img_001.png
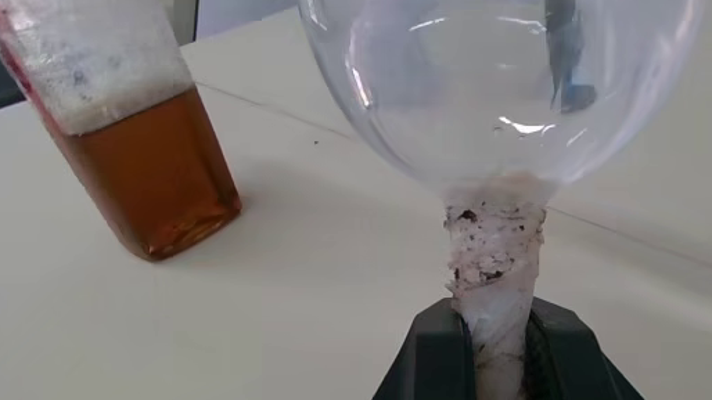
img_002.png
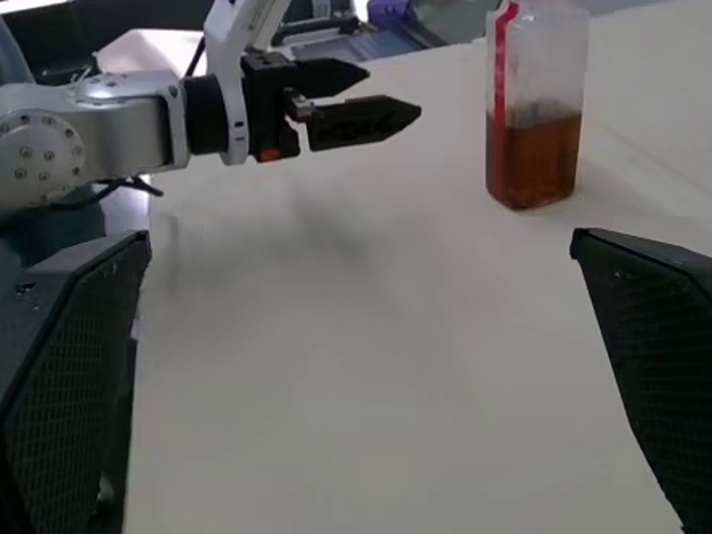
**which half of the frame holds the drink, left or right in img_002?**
right

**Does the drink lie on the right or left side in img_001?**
left

